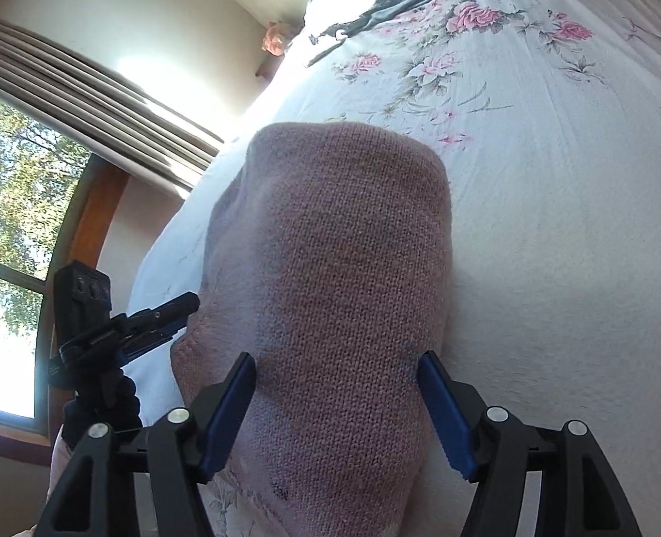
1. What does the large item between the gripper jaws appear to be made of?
It appears to be made of knitted fabric.
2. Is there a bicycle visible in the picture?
No, there is not.
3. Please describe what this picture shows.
A folded pinkish-mauve knitted item lies on a bed with pale floral bedding near a window, with black and blue gripper jaws in the foreground and another gripper at the left.
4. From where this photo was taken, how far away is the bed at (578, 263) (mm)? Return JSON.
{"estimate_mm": 139}
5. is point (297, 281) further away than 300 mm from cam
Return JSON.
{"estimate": false}
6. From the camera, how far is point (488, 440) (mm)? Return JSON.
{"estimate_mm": 64}
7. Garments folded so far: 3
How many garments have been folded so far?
Three garments have been folded so far.
